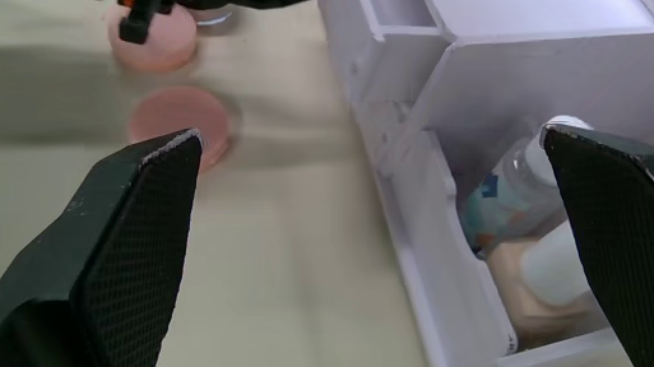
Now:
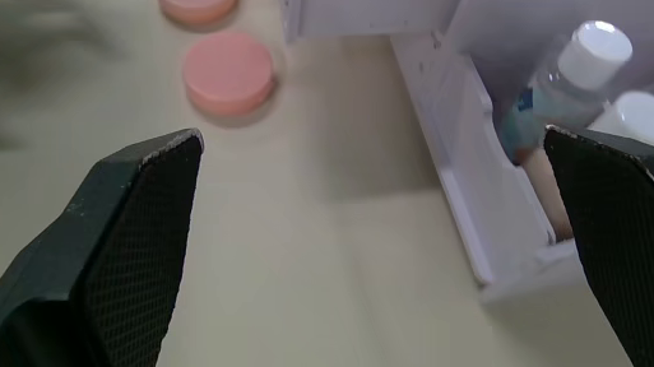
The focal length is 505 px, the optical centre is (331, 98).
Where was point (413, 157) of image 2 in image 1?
[371, 231]
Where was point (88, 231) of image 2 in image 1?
on the gripper
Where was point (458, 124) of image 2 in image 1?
[419, 203]
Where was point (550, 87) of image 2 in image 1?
[515, 176]
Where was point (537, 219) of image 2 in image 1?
[498, 321]
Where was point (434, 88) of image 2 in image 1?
[396, 161]
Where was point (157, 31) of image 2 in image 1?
[107, 77]
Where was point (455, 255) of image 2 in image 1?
[409, 344]
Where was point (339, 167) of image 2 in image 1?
[292, 240]
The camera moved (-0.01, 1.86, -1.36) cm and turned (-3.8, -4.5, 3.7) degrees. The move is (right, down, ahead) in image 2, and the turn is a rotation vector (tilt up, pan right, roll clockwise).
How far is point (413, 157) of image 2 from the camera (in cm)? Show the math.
Same point in image 1: (371, 231)
Lens distortion: small
Without the rotation = (371, 231) rotated by (3.8, 4.5, -3.7) degrees = (418, 193)
Shift in y = 193 − 157 = 36 px
Pixels from centre = 193 − 98 = 95 px
Depth = (focal length × move down − pixels from centre × move ahead) ÷ shift = (505 × 1.86 − 95 × (-1.36)) ÷ 36 = (939.3 − (-129.2)) ÷ 36 = 1068.5 ÷ 36 = 29.7 cm
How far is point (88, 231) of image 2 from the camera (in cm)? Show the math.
Same point in image 1: it moves with the camera, so can't triangulate
Depth ≈ 6.2 cm
